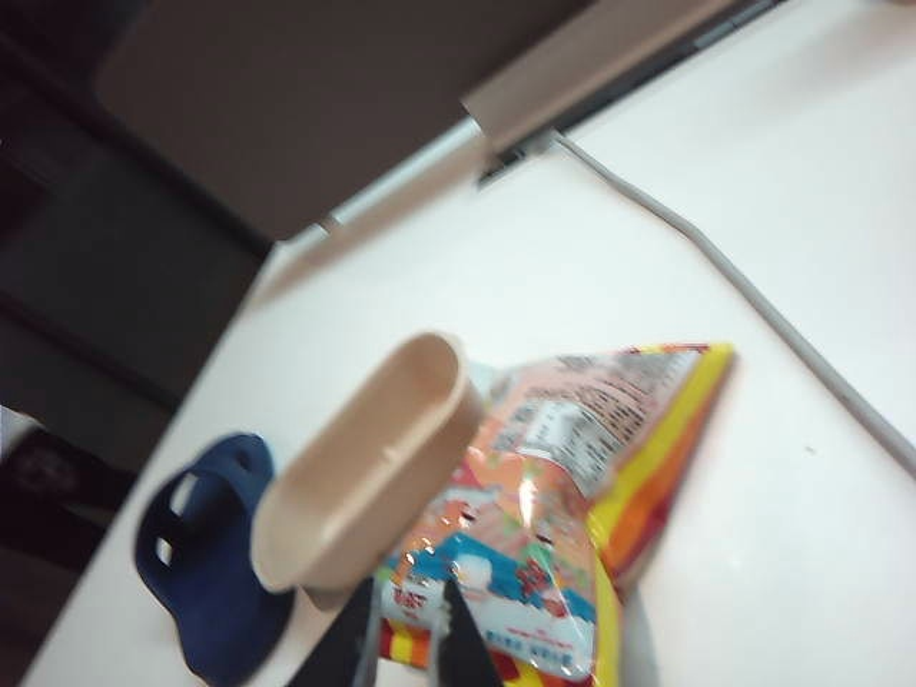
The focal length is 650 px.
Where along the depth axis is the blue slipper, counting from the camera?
44.1 centimeters.
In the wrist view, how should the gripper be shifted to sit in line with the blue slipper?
Left by 15.4 centimeters; down by 31.0 centimeters.
